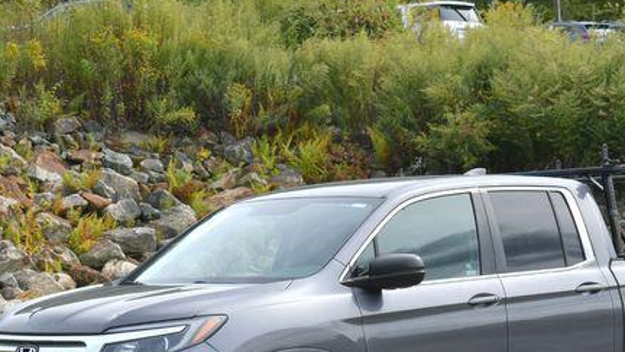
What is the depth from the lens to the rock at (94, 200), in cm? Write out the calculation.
Edge pixels: (81, 192), (111, 204)
Actual size parallel to the image plane ~ 36.1 cm
Size in the image = sqrt((111 - 81)**2 + (204 - 192)**2) = 32 px
Focal length ~ 1730 px
Distance = focal length * actual size / size in the image = 1730 * 36.1 / 32 = 1951.7 cm
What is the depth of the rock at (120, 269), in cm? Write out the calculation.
Edge pixels: (101, 275), (136, 263)
Actual size parallel to the image plane ~ 38.9 cm
Size in the image = sqrt((136 - 101)**2 + (275 - 263)**2) = 37 px
Distance = focal length * actual size / size in the image = 1730 * 38.9 / 37 = 1818.8 cm
